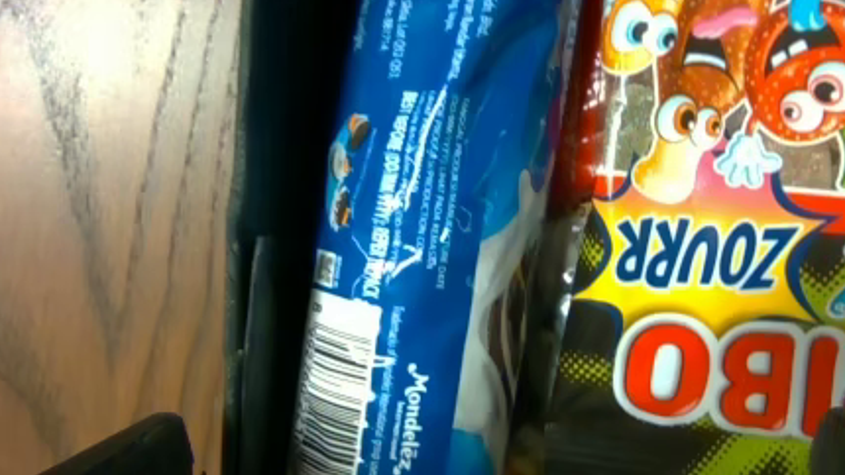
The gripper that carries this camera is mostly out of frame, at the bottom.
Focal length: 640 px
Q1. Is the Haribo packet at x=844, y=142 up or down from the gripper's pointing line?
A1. up

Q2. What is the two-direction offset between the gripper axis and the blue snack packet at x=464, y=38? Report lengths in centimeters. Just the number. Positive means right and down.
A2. [-0.4, -5.7]

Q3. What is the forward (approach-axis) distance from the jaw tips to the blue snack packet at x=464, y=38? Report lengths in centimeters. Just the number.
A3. 3.3

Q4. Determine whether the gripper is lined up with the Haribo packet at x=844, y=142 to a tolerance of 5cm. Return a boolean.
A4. False

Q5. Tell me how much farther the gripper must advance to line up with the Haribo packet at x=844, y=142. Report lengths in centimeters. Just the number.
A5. 3.8

